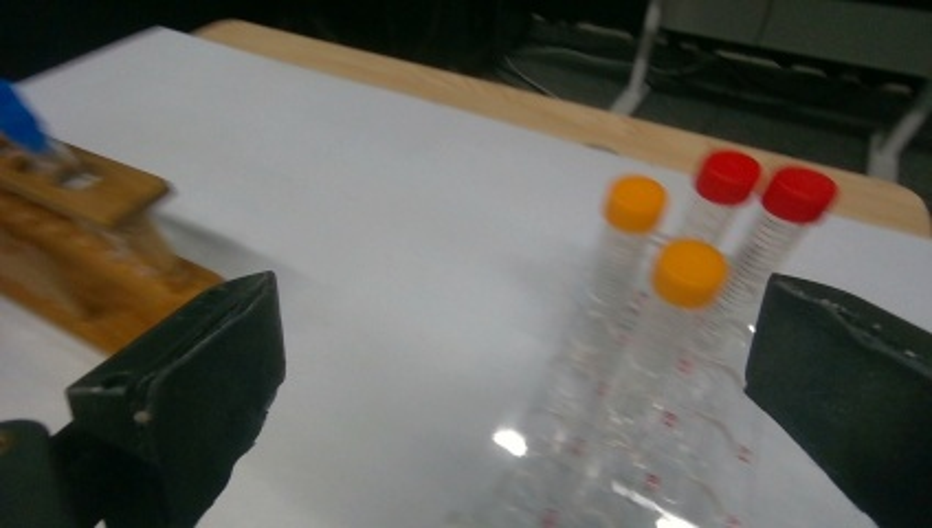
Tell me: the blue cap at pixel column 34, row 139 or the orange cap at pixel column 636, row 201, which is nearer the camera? the orange cap
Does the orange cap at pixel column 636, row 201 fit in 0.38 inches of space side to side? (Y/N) N
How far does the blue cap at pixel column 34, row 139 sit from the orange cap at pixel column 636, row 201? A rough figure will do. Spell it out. ten inches
